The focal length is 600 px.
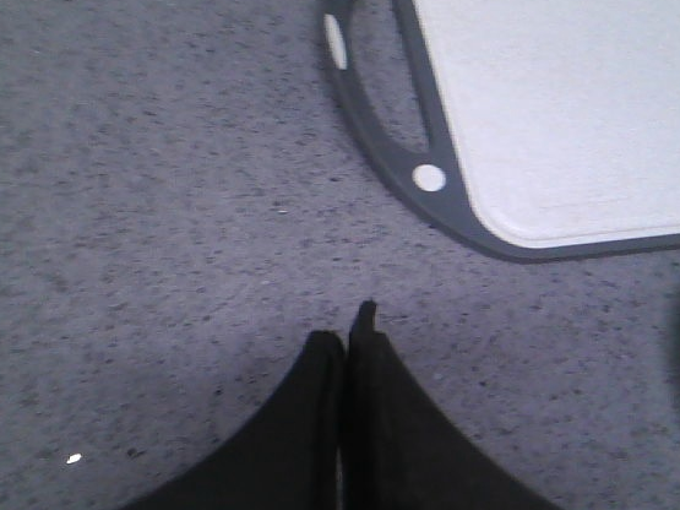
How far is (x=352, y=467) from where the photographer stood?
10.3 cm

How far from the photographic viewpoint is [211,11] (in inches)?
13.66

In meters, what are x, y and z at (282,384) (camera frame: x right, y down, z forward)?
(-0.009, 0.021, 0.098)

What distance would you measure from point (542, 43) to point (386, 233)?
0.155 m

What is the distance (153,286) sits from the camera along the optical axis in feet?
0.909

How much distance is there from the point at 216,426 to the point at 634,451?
0.579ft

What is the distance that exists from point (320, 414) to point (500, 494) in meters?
0.030

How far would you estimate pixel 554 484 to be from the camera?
0.820 feet

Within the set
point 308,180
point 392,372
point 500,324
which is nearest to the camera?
point 392,372

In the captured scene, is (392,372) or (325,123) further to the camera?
(325,123)

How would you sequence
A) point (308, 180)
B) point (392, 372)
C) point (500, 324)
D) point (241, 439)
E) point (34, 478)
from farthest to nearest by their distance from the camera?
point (308, 180) > point (500, 324) > point (34, 478) > point (392, 372) > point (241, 439)

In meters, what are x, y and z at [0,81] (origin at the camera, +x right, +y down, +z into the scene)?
(-0.177, -0.091, 0.318)

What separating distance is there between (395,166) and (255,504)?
25.0 centimetres

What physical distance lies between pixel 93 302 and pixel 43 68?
0.457 feet

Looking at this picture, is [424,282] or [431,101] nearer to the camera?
[424,282]

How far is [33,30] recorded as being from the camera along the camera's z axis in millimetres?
333

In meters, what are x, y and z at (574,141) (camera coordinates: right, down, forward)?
(0.125, -0.060, 0.318)

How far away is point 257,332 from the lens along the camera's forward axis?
27.1 cm

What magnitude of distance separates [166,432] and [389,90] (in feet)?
0.681

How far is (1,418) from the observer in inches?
9.84

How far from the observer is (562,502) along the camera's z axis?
0.812 feet

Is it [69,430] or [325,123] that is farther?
[325,123]

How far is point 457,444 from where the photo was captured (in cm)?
8.0
